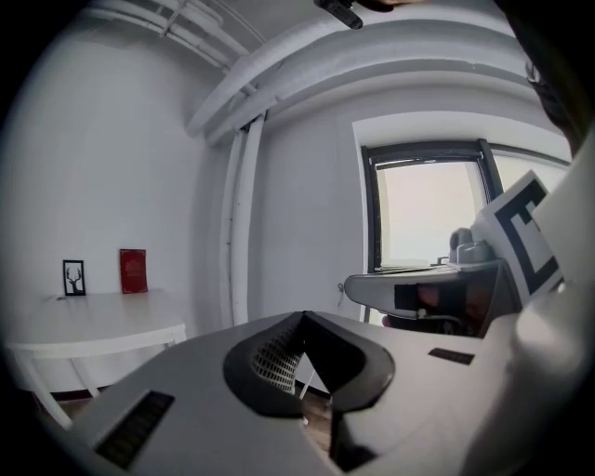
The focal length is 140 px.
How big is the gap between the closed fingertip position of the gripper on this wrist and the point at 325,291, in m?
0.647

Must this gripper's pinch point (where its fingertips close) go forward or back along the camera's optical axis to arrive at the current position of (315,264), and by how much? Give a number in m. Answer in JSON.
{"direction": "forward", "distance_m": 0.637}

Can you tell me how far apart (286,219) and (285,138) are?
25.54 inches

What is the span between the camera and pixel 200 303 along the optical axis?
3.031 ft

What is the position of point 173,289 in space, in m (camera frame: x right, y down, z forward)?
(-0.893, 0.361, 0.764)

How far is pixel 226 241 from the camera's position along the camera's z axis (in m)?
0.822

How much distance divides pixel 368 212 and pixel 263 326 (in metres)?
0.891

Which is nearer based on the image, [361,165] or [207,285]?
[361,165]

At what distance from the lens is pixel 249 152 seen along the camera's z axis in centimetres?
79.2

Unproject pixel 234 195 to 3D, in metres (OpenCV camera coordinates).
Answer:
(-0.418, -0.279, 0.839)

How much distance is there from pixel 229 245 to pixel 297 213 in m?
0.468

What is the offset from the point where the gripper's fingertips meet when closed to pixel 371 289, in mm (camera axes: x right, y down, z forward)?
(55, -9, 0)

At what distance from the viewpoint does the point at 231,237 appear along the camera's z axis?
31.16 inches

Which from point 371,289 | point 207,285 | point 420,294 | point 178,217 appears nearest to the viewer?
point 420,294

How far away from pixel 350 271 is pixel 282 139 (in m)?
1.043

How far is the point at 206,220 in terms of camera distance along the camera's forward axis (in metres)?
1.019

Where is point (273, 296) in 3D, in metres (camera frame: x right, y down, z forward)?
(-0.173, 0.387, 0.898)

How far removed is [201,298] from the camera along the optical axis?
0.935 m

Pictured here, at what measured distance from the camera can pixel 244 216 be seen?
2.550 ft

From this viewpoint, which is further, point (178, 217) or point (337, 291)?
point (178, 217)

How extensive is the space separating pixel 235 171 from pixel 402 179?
1.120 meters

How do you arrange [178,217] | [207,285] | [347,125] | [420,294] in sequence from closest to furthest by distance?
[420,294]
[347,125]
[178,217]
[207,285]

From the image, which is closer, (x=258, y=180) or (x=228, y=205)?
(x=228, y=205)

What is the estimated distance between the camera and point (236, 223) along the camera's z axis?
0.769m

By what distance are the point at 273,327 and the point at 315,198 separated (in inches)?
29.66

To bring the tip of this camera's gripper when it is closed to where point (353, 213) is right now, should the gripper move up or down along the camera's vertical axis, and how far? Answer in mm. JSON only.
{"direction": "up", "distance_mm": 175}

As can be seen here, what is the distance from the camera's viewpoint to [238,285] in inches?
29.17
